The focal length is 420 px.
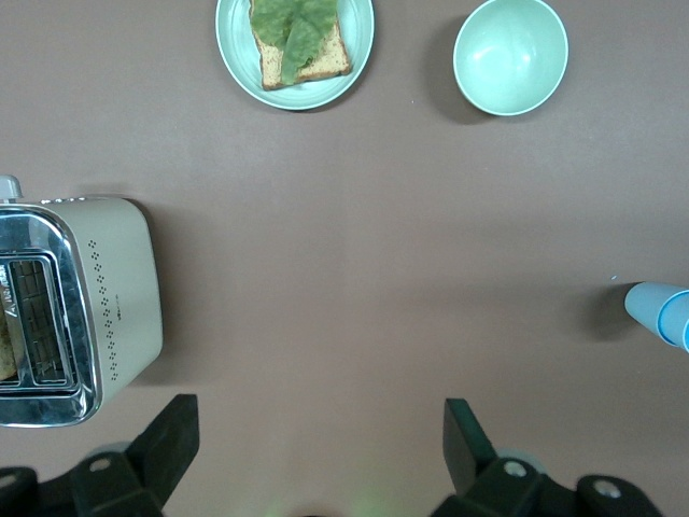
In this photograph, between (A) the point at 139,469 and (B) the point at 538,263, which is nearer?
(A) the point at 139,469

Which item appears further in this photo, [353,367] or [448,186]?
[353,367]

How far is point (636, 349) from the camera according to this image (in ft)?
2.022

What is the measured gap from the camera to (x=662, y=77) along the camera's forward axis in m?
0.540

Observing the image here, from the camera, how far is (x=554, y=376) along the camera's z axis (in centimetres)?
62.8

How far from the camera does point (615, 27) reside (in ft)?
1.738

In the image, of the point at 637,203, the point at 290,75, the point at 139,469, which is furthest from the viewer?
the point at 637,203

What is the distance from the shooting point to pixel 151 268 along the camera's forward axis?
1.901 ft

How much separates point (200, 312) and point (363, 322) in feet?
0.794

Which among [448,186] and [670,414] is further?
[670,414]

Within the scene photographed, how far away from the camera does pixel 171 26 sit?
0.541 meters

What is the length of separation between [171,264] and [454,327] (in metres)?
0.425

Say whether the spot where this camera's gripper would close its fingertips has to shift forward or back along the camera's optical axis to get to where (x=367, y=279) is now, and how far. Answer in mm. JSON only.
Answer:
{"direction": "forward", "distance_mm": 440}

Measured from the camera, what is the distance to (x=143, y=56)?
0.549 m

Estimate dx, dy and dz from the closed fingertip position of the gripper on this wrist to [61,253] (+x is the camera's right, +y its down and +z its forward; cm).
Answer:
(-28.3, -7.2, 26.0)

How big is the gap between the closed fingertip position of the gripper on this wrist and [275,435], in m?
0.547

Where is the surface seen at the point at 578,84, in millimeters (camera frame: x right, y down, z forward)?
(303, -235, 544)

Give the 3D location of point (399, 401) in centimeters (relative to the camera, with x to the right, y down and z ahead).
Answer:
(8.0, 21.2, 64.1)

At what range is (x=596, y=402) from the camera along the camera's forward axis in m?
0.635

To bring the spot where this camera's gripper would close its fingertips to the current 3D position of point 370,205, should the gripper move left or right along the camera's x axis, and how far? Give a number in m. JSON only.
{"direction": "right", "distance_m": 0.042}

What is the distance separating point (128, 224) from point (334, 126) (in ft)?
0.977

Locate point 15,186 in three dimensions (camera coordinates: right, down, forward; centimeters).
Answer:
(-37.3, -8.6, 46.4)

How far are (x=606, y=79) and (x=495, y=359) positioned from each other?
16.18 inches

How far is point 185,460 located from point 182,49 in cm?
56.0

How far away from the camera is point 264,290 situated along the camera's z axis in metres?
0.611

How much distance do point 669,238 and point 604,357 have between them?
0.192 m

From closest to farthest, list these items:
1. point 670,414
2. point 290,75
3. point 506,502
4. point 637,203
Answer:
1. point 506,502
2. point 290,75
3. point 637,203
4. point 670,414
